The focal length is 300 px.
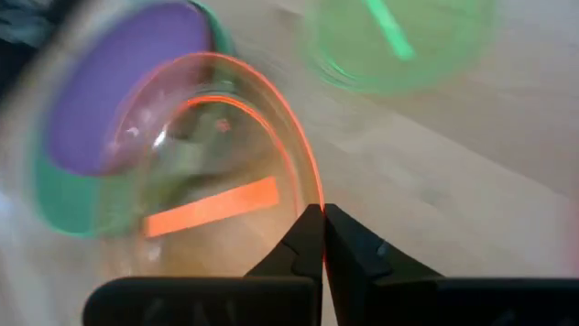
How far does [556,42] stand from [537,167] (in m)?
0.091

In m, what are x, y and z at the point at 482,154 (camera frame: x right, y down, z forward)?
(0.128, -0.006, 0.195)

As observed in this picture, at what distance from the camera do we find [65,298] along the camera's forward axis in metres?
0.289

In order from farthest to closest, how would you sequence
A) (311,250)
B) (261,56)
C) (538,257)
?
(261,56) → (538,257) → (311,250)

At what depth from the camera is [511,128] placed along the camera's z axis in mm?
193

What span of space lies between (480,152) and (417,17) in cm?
12.6

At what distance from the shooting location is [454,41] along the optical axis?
0.226 metres

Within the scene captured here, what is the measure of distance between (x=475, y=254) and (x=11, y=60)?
0.639 metres

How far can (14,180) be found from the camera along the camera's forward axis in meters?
0.388

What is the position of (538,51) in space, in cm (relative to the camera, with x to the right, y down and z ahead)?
(17.1, -7.7, 20.2)

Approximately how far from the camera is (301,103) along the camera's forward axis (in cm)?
26.0

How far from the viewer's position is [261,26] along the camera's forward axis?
0.310 meters

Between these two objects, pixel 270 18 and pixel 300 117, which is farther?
pixel 270 18

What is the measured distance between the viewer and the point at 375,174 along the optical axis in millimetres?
217

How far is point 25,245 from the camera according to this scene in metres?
0.338

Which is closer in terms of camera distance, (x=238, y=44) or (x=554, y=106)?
(x=554, y=106)

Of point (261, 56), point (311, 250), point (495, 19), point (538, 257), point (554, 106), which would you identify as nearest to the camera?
point (311, 250)

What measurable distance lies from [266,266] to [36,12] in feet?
2.031

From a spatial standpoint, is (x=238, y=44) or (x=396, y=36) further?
(x=238, y=44)

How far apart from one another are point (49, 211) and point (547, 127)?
1.328ft

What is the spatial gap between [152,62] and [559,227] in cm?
35.4

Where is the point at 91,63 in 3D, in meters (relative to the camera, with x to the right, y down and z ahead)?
(-0.214, -0.107, 0.319)

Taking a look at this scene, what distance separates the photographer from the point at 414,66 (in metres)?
0.232
